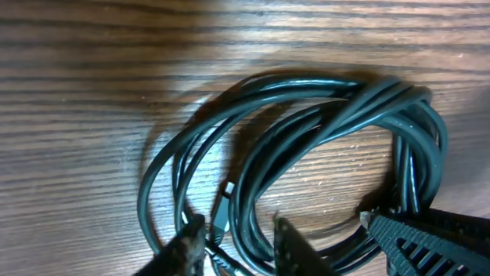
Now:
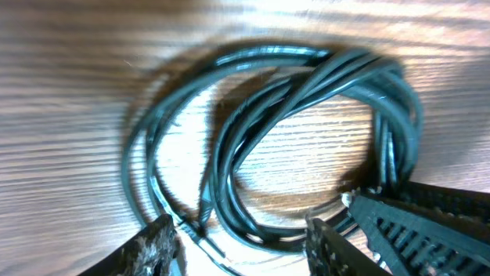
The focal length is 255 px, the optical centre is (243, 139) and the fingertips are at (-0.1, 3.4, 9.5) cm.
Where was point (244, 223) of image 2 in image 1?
[262, 249]
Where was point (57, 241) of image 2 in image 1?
[64, 270]
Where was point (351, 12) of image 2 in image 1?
[372, 42]
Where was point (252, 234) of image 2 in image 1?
[269, 261]
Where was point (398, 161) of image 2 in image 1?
[419, 185]
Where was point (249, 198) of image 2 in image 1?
[262, 223]
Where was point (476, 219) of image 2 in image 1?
out of view
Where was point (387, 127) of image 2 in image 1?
[409, 152]
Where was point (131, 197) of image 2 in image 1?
[146, 225]
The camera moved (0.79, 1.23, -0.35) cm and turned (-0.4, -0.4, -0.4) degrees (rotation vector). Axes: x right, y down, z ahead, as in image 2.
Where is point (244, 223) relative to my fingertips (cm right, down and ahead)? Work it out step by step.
Match in image 1: (262, 249)
Lens distortion: small
Corrected for the turn = (262, 249) rotated by (0.4, 0.4, 0.4) degrees = (263, 247)
Disparity in y = 247 - 223 = 24 px
Pixels from centre = 247 - 139 = 108 px
Depth = (focal length · move down - pixels from centre · move ahead) / disparity = (255 · 1.23 - 108 · (-0.35)) / 24 = (313.65 - (-37.8)) / 24 = 351.45 / 24 = 14.6 cm
Right of the camera = (x - centre x) · depth / focal length = (244 - 243) · 14.6 / 255 = 0.1 cm
Down from the camera = (y - centre y) · depth / focal length = (223 - 139) · 14.6 / 255 = 4.8 cm
From the fingertips = (right, down, depth) - fingertips = (0.1, 4.8, 14.6) - (-0.1, 3.4, 9.5) = (0.2, 1.4, 5.1) cm
Would closing now pinch that exact spot? no
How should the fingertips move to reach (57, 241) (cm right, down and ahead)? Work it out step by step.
Match in image 1: (64, 270)
Lens distortion: small
Corrected for the turn = (64, 270) rotated by (0.4, 0.4, 0.4) degrees = (66, 266)
Disparity in y = 266 - 241 = 25 px
Pixels from centre = 266 - 139 = 127 px
Depth = (focal length · move down - pixels from centre · move ahead) / disparity = (255 · 1.23 - 127 · (-0.35)) / 25 = (313.65 - (-44.45)) / 25 = 358.1 / 25 = 14.3 cm
Right of the camera ≈ -10.6 cm
Down from the camera ≈ 5.8 cm
From the fingertips = (right, down, depth) - fingertips = (-10.6, 5.8, 14.3) - (-0.1, 3.4, 9.5) = (-10.5, 2.4, 4.8) cm
Would closing now pinch that exact spot? no
